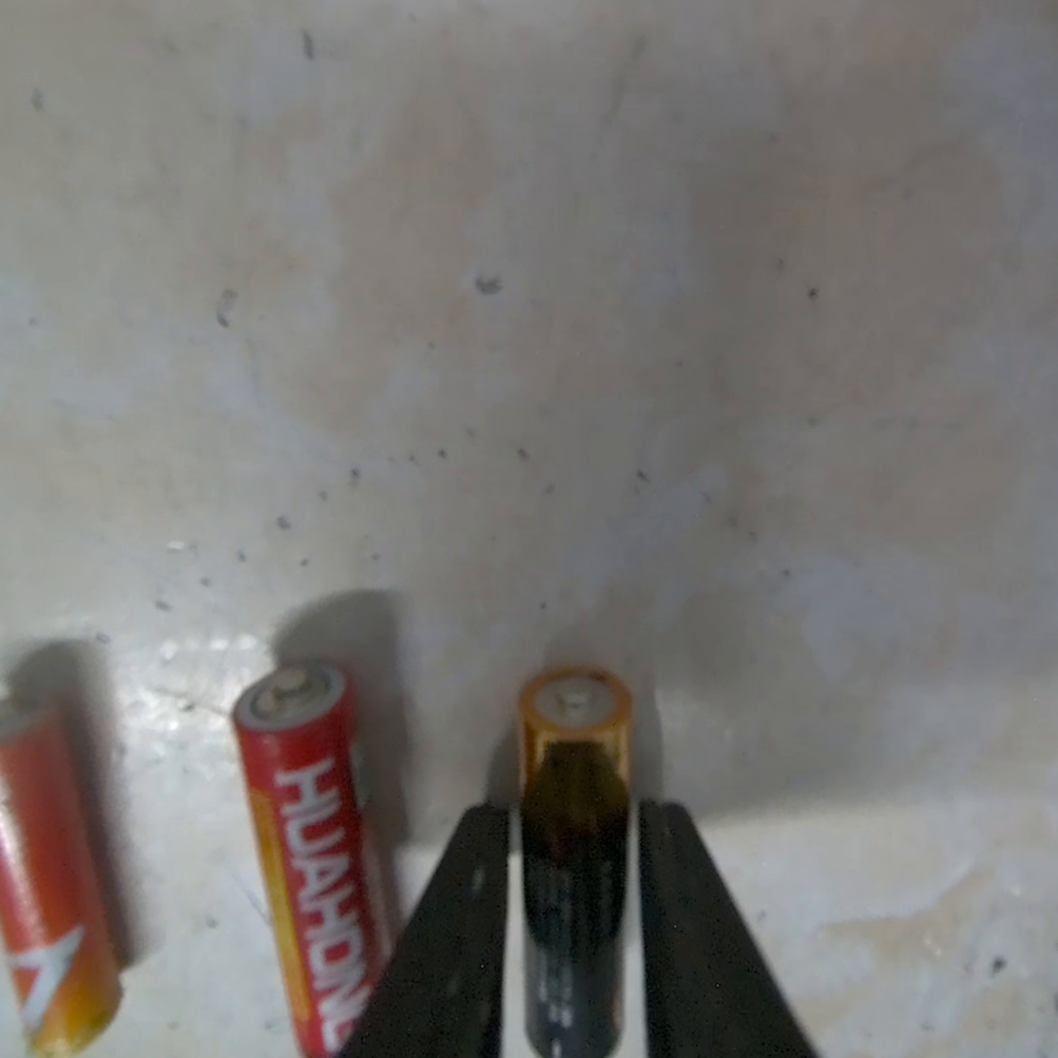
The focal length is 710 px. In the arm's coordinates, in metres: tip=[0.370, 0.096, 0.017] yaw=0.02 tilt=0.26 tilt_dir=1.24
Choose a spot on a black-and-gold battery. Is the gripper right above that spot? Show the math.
Black-and-gold battery: at (573, 877)
Spot straight below the gripper: (575, 857)
Offset right in the image ≈ -0.002 m
Offset up in the image ≈ 0.005 m, after correcting for the viewing angle (in raw pixels, the point is below the landing spot)
Image right, in the arm's axes = (cos(yaw), sin(yaw)) = (cos(0.02), sin(0.02)) = (1.000, 0.020)
Image up, in the arm's axes = (-sin(yaw), cos(yaw)) = (-0.020, 1.000)
Move = offset right * image right + offset up * image up = -0.002 * (1.000, 0.020) + 0.005 * (-0.020, 1.000) = (-0.002, 0.005) m
Target = tip + move = (0.370, 0.096) + (-0.002, 0.005) = (0.368, 0.101) m
Length of the move = sqrt((-0.002)^2 + 0.005^2) = 0.005 m
Lined up (within 0.02 m)? 0.005 < 0.02, so yes
